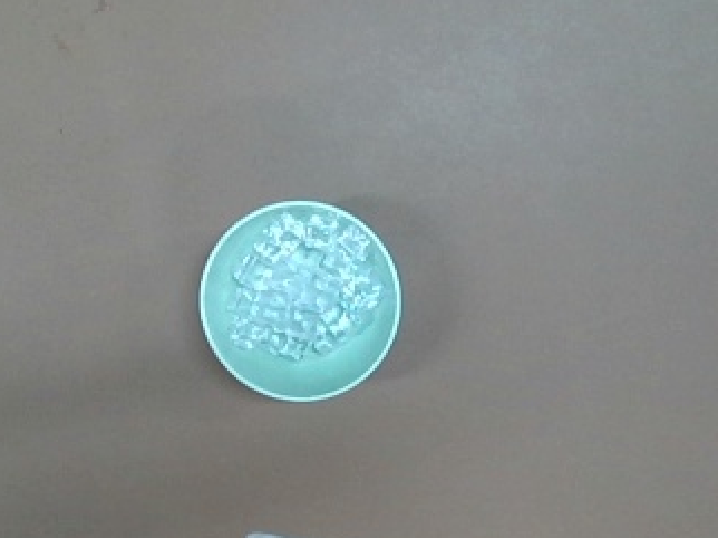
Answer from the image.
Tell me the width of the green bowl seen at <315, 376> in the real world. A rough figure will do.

approximately 13 centimeters

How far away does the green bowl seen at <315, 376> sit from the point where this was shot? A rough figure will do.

approximately 60 centimeters

